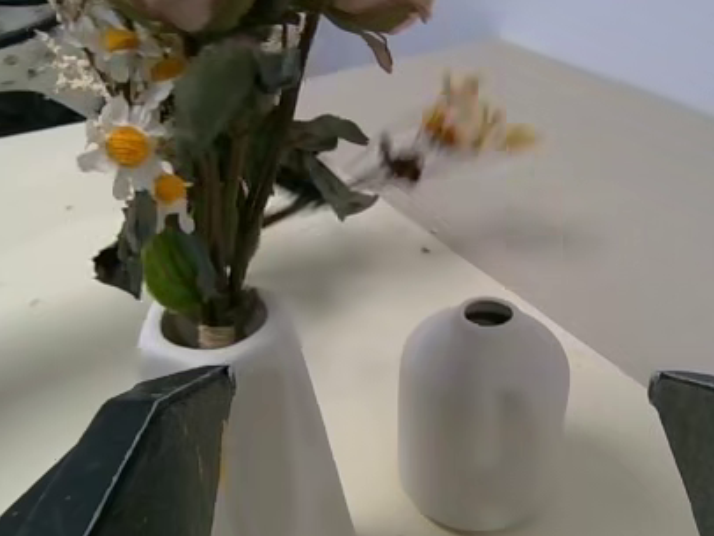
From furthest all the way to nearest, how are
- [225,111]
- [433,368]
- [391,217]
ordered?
[391,217] > [433,368] > [225,111]

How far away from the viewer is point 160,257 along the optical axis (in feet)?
0.60

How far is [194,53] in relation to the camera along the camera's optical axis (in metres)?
0.16

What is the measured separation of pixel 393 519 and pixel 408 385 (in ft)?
0.23

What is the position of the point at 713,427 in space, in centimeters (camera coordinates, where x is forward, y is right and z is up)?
(8.5, 4.5, -2.0)

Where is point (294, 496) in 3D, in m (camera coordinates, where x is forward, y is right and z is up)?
(0.212, -0.019, -0.071)

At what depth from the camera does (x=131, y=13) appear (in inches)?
6.16

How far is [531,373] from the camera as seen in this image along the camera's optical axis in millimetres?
257

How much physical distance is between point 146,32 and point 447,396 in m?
0.17

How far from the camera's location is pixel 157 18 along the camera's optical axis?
0.496 ft

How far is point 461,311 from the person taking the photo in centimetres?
26.8

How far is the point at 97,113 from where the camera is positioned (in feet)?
0.50

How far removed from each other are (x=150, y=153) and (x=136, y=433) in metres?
0.10

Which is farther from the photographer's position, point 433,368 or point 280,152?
point 433,368

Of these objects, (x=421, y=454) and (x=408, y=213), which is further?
(x=408, y=213)

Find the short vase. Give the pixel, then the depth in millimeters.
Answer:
[484, 412], 259 millimeters

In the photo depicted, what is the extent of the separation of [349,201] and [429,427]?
10.4cm

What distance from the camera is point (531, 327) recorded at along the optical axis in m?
0.26
